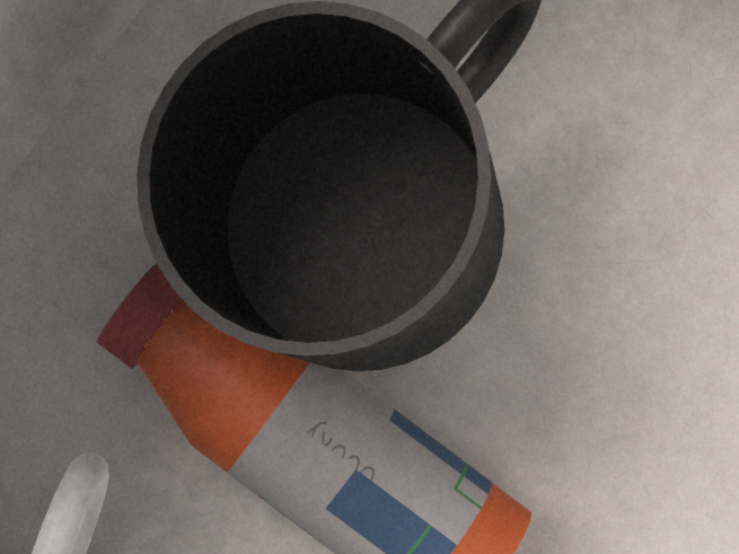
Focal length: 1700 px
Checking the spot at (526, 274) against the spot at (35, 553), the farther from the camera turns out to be the spot at (526, 274).
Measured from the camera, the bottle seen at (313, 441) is 0.488 metres away.
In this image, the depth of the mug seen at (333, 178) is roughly 0.495 metres.
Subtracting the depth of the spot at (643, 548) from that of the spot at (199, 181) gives -0.082 metres.
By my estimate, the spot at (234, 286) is 0.483 metres from the camera.
